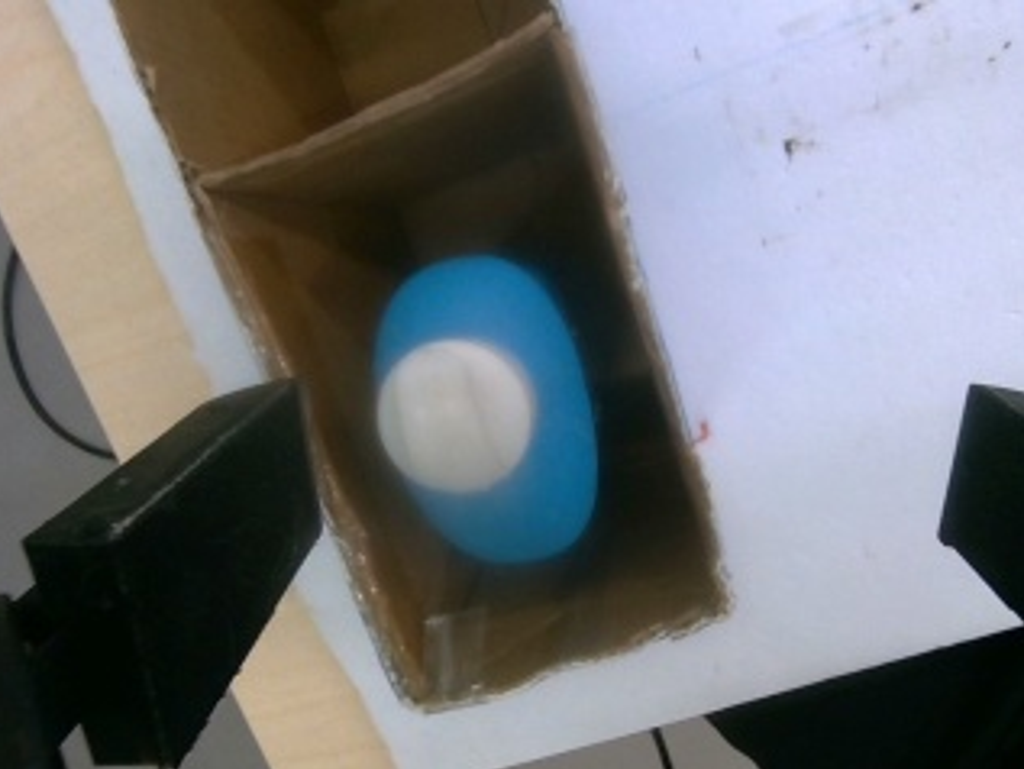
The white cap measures 32 mm across.
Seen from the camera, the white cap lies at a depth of 141 mm.
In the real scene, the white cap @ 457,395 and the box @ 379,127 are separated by 81 mm, point to point.
